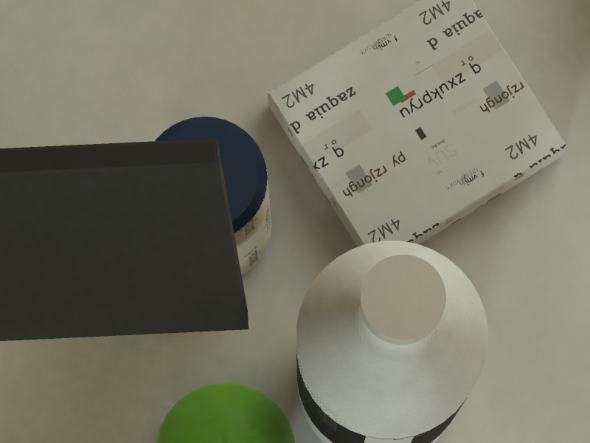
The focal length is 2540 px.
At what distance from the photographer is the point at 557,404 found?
1.182 metres

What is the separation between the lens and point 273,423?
1132 millimetres

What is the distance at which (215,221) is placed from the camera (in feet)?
2.627

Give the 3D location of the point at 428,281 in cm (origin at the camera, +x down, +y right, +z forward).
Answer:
(2.1, 4.7, 88.8)

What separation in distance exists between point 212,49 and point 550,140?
16.8 cm

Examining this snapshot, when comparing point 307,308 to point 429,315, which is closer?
point 429,315

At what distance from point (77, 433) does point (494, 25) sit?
0.276 m

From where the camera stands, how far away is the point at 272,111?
3.943ft

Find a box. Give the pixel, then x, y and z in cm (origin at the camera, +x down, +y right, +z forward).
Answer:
(416,123), at (-4.5, 5.6, 117.6)

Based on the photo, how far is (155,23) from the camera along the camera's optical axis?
1213 millimetres

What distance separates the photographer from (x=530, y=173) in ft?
3.911

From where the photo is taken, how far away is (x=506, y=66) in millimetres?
1180

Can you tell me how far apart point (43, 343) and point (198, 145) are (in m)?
0.494

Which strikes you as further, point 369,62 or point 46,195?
point 369,62

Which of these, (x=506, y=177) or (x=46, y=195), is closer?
(x=46, y=195)

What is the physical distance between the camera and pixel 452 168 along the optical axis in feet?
3.846

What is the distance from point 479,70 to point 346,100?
0.209 ft

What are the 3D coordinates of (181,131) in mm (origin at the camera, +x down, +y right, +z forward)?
(-38, -48, 1067)
